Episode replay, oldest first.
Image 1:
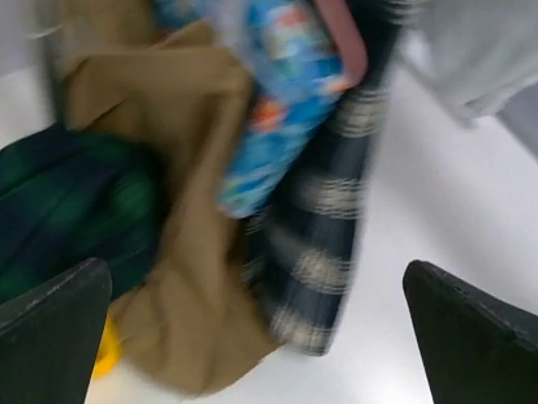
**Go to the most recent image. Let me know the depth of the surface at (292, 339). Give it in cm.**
50.7

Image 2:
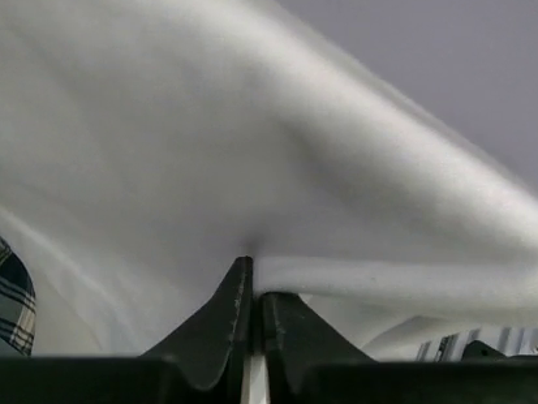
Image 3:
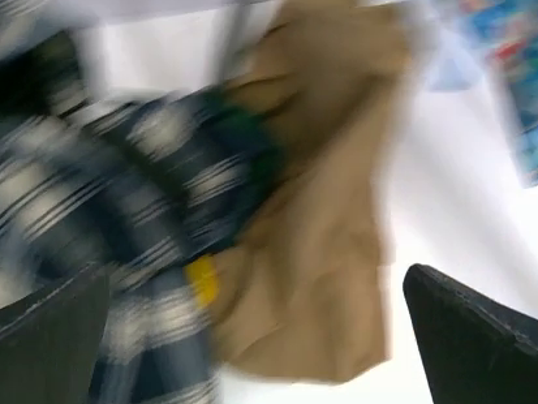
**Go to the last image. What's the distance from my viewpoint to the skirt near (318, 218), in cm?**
47.8

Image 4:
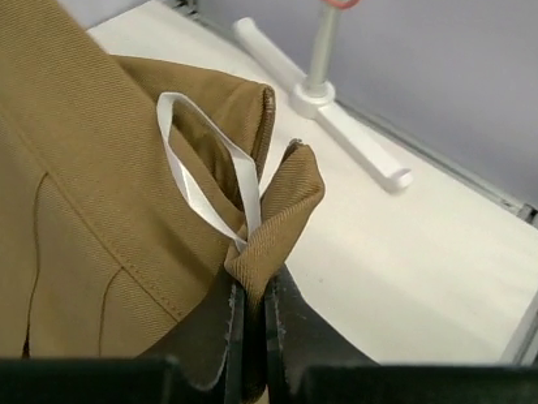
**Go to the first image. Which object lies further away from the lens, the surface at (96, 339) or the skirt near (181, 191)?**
skirt near (181, 191)

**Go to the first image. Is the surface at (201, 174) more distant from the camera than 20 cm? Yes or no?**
Yes

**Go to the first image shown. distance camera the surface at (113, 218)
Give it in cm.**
44.9

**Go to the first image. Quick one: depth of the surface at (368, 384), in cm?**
53.7

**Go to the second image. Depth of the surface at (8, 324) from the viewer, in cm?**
37.0

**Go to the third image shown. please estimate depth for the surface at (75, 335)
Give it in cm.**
12.1

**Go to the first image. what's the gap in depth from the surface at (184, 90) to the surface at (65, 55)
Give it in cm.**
7.3

